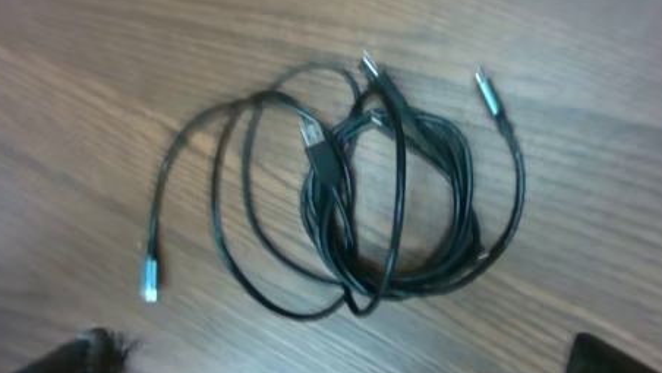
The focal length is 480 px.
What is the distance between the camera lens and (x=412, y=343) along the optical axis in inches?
12.11

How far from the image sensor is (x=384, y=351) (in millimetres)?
312

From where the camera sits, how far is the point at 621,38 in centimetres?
27.3

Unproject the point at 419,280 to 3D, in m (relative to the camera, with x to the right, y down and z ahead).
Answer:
(0.056, 0.059, 0.296)

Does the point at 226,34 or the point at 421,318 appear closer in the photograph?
the point at 421,318

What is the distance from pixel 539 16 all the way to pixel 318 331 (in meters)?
0.247

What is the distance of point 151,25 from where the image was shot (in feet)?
1.135

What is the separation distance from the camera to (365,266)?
1.024 feet

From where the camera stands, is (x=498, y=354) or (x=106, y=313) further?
(x=106, y=313)

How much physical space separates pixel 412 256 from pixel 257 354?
0.129 meters

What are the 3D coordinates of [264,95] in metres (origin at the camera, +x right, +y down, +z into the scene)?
(-0.045, -0.062, 0.327)

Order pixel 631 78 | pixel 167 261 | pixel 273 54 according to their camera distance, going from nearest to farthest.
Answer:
pixel 631 78 < pixel 273 54 < pixel 167 261

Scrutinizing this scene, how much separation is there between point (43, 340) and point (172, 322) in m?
0.113

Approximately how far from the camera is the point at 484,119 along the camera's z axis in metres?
0.293

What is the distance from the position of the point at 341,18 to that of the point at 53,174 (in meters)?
0.248

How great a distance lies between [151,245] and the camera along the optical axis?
13.59 inches

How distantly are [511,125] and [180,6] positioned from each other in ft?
0.794

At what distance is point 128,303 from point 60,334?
0.213 ft

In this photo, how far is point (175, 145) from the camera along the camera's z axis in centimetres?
34.3

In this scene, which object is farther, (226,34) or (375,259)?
(226,34)

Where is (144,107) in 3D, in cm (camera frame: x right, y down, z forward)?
(-13.5, -5.7, 34.9)

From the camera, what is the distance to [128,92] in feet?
1.155

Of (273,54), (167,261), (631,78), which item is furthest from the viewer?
(167,261)
